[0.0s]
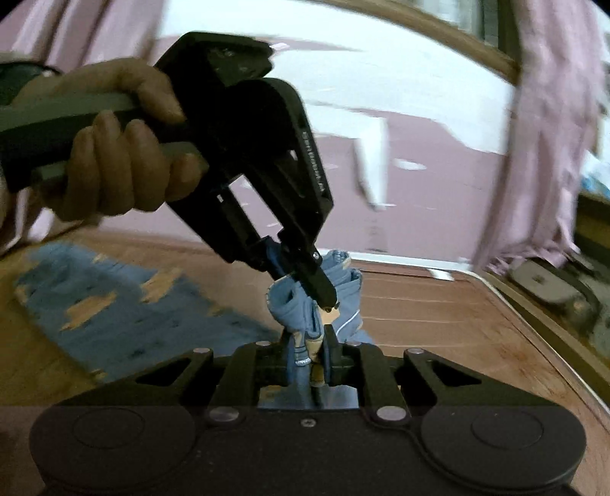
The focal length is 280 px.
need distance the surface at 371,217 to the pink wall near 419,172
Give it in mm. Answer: 151
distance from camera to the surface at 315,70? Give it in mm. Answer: 466
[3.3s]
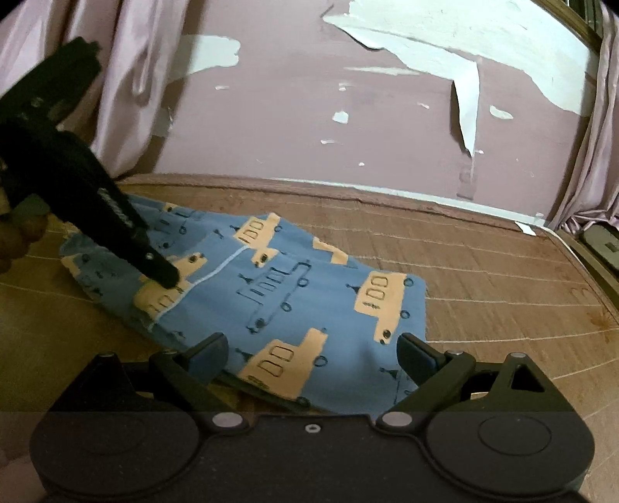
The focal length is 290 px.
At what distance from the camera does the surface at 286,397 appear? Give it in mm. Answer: 169
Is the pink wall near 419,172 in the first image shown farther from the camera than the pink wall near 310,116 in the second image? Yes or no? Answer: yes
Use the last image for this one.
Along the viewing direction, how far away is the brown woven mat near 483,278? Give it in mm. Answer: 331
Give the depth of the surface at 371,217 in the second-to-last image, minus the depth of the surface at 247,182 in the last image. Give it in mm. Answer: 142
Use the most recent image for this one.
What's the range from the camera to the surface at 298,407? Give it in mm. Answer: 167
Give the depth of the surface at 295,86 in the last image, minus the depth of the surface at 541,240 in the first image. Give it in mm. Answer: -113
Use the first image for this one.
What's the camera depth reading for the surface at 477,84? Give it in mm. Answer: 495
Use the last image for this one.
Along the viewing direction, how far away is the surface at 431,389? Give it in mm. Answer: 69
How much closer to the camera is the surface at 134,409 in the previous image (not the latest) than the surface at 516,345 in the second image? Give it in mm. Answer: 188
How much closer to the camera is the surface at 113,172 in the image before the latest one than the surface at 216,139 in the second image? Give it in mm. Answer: 368
